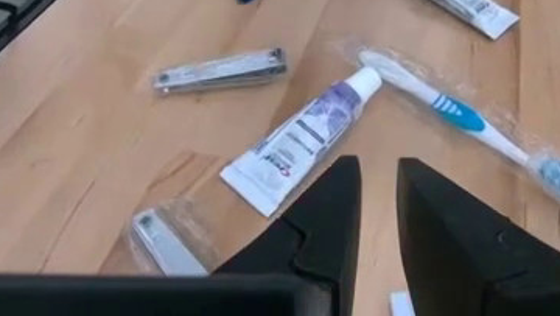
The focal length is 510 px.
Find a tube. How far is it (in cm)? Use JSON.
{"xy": [269, 170], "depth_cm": 25.9}
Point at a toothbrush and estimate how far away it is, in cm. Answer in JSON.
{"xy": [559, 176], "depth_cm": 24.5}
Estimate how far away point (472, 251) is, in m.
0.065
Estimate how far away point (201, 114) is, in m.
0.294
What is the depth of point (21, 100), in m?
0.301
